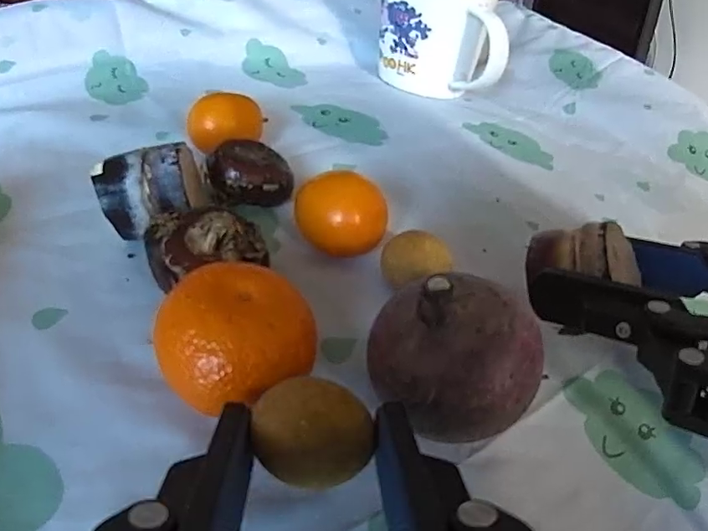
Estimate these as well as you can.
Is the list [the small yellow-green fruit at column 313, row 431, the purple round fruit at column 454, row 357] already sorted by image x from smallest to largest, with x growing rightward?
yes
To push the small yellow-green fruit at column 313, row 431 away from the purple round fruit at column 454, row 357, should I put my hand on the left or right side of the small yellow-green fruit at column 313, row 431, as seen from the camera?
right
